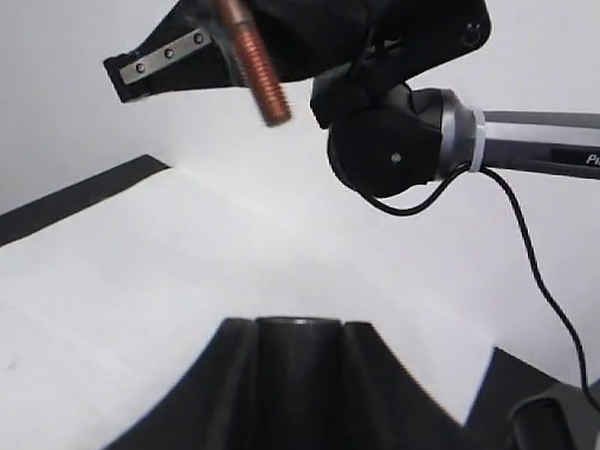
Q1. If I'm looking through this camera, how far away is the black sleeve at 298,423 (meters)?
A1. It's roughly 0.105 metres from the lens.

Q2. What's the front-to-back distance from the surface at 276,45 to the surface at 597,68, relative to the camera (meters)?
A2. The surface at 597,68 sits 0.378 metres further back.

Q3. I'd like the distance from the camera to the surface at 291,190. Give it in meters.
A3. Its depth is about 0.869 metres.

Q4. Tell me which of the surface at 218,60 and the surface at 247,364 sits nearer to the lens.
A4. The nearer one is the surface at 247,364.

